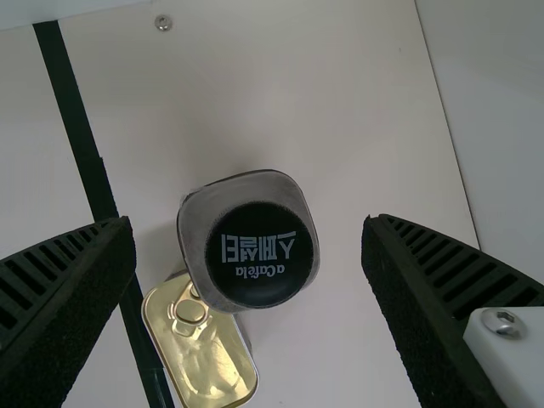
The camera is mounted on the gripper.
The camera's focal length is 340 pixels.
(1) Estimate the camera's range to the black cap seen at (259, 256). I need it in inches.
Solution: 4.6 in or so.
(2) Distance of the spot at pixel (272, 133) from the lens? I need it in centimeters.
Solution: Roughly 28.7 cm from the viewpoint.
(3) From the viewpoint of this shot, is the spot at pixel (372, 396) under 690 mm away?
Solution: Yes.
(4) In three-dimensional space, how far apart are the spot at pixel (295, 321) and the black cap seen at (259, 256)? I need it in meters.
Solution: The distance is about 0.191 m.
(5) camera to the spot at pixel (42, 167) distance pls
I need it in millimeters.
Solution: Approximately 262 mm.
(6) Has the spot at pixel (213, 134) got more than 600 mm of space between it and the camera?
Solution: No.
